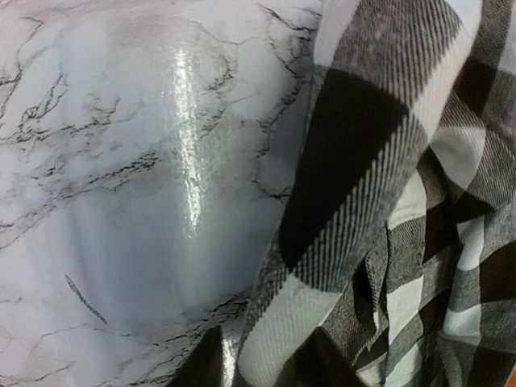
Prompt: what's the side-to-side gap from the fingers to the cloth at <363, 161>
(1) left 20 millimetres (2) right 20 millimetres
Response: 2

Prompt: From the end effector's own viewpoint, up or down to point at the cloth at <363, 161>?
(1) up (2) down
Response: 1

